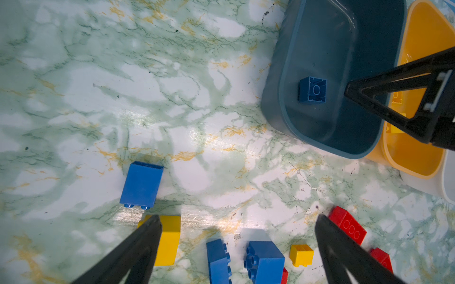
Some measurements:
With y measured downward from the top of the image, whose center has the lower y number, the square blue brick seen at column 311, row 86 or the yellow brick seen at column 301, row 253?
The square blue brick

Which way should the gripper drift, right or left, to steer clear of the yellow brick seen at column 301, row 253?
Left

